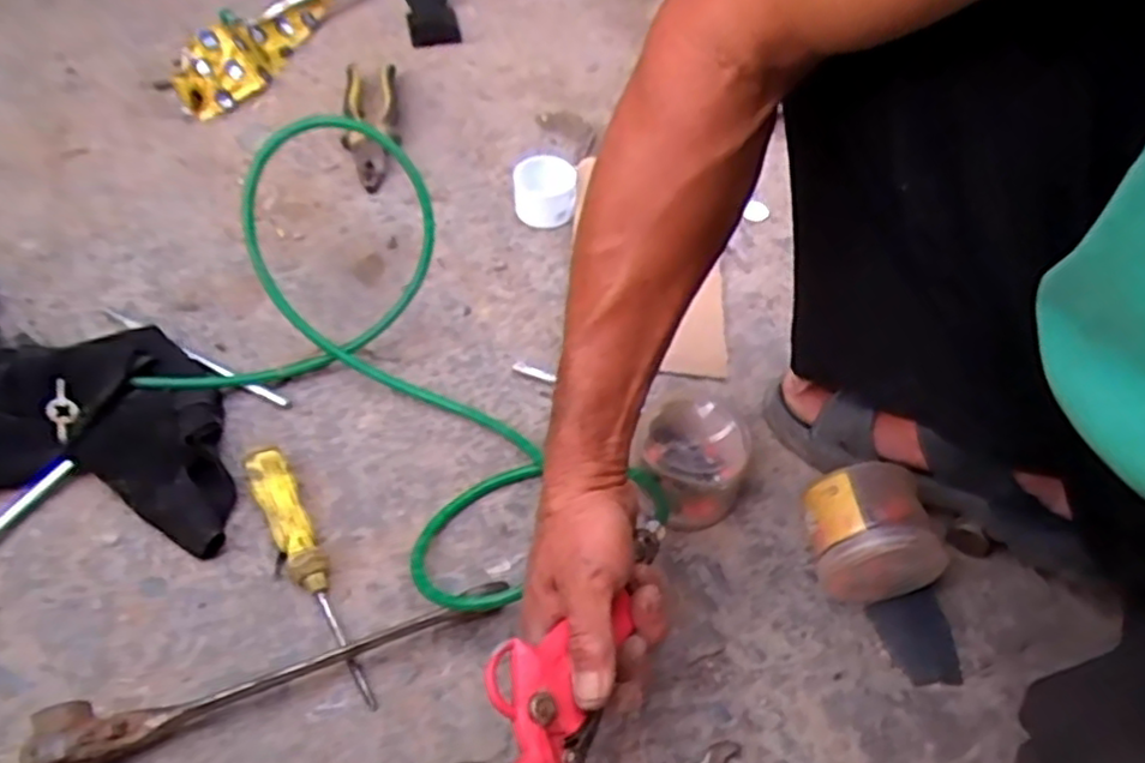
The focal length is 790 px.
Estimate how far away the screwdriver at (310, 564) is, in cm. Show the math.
Opposite edges: (277, 448), (370, 709)
True size across the line of sight ≈ 18.6 cm
Size in pixels = sqrt((370 - 277)^2 + (709 - 448)^2) = 277 px
Distance = focal length * true size / size in pixels = 790 * 18.6 / 277 = 53.0 cm
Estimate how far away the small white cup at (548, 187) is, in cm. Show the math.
Opposite edges: (544, 154), (544, 229)
True size across the line of sight ≈ 7.4 cm
Size in pixels = 229 - 154 = 75 px
Distance = focal length * true size / size in pixels = 790 * 7.4 / 75 = 77.9 cm
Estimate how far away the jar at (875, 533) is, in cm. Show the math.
Opposite edges: (855, 464), (894, 598)
True size across the line of sight ≈ 9.7 cm
Size in pixels = sqrt((894 - 855)^2 + (598 - 464)^2) = 140 px
Distance = focal length * true size / size in pixels = 790 * 9.7 / 140 = 54.7 cm
